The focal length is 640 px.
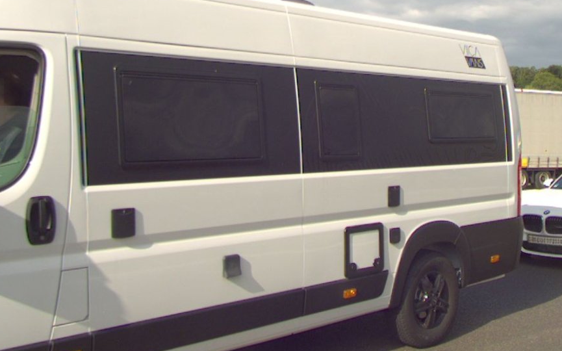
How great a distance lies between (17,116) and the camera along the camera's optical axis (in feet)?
9.94

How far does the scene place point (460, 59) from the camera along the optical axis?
5.28m

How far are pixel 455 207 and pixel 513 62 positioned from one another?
5.24 ft

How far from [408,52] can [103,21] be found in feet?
7.89

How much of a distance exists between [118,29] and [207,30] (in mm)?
552

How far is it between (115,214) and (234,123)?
1.08m

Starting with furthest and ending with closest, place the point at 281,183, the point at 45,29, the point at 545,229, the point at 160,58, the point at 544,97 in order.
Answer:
the point at 544,97
the point at 545,229
the point at 281,183
the point at 160,58
the point at 45,29

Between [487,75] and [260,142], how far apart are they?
256cm

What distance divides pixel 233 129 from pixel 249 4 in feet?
2.45

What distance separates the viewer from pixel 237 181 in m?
3.78

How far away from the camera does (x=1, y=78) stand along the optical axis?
9.26ft

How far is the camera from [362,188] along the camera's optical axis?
14.6 feet

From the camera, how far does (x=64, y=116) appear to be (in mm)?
3171

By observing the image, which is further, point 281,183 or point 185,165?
point 281,183

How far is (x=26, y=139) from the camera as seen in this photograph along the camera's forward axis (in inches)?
120

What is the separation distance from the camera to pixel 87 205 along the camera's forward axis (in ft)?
10.5

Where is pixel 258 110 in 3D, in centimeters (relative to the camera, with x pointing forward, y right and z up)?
(392, -14, 38)

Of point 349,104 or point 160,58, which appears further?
point 349,104

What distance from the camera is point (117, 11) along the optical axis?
339 centimetres

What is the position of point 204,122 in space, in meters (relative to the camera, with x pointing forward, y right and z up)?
(4.33, -0.51, 0.34)

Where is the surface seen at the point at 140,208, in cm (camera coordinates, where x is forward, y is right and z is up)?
(339, -73, -17)

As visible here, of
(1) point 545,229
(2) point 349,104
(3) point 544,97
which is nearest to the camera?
(2) point 349,104

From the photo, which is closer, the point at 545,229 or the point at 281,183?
the point at 281,183
